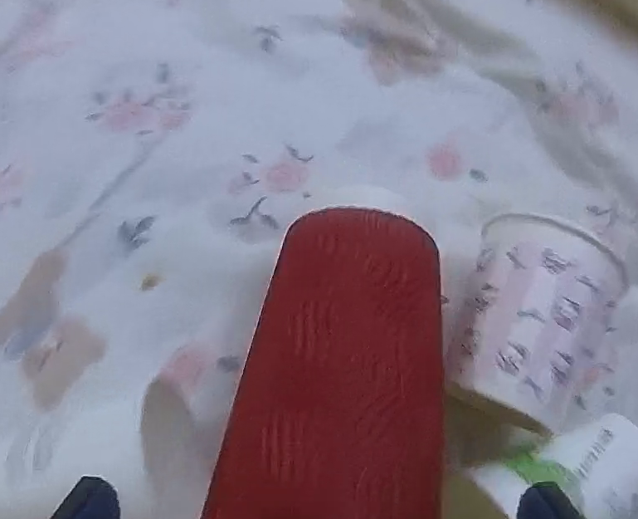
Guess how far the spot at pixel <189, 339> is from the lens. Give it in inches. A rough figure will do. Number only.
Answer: 8
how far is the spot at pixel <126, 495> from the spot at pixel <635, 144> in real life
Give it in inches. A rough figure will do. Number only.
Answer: 12
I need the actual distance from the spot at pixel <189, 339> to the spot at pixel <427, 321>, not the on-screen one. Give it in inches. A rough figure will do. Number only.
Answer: 4
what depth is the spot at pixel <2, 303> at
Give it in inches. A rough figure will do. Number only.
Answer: 8
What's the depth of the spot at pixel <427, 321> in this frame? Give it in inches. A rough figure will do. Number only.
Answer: 7
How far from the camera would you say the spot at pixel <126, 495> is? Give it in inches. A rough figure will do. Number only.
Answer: 5
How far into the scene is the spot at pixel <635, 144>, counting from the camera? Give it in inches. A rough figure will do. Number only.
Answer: 10
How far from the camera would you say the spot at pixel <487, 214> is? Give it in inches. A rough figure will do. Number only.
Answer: 10
